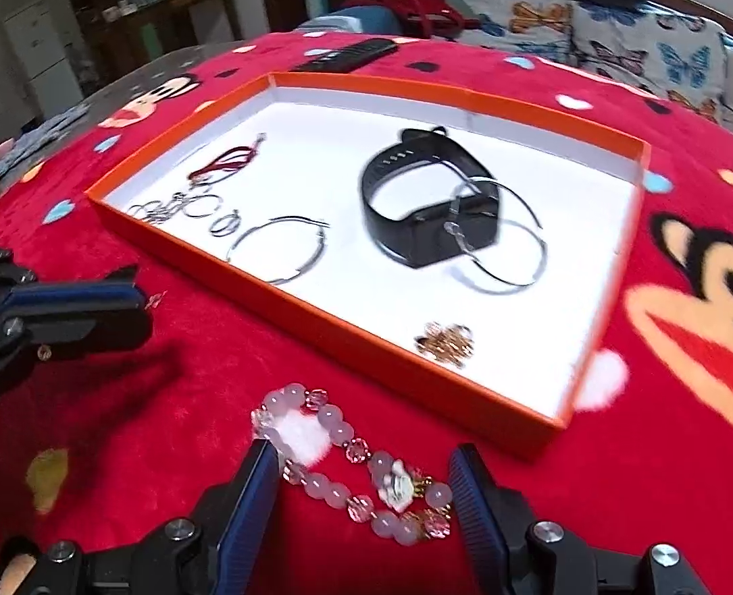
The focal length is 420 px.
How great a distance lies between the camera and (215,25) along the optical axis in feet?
7.71

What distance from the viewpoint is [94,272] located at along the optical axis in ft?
0.70

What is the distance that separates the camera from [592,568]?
0.06 metres

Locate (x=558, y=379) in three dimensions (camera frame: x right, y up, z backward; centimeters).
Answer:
(6.7, -2.7, -13.1)

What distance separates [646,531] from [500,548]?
7.1 cm

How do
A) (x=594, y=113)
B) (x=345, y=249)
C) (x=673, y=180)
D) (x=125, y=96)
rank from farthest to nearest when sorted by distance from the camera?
(x=125, y=96) → (x=594, y=113) → (x=673, y=180) → (x=345, y=249)

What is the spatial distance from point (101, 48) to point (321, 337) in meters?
3.80

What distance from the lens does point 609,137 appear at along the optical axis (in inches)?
7.72

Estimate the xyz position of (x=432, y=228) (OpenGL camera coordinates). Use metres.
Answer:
(0.026, 0.028, -0.162)

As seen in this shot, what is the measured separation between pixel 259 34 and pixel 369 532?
2915mm

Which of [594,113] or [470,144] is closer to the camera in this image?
[470,144]

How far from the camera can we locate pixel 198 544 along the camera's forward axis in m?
0.07

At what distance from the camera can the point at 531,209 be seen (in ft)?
0.64

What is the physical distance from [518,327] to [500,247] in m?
0.04

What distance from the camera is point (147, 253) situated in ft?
0.70

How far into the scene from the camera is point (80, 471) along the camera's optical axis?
0.416 feet

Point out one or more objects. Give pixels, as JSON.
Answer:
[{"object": "bead bracelet", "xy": [359, 473]}]

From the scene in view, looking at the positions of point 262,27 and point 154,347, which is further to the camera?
point 262,27
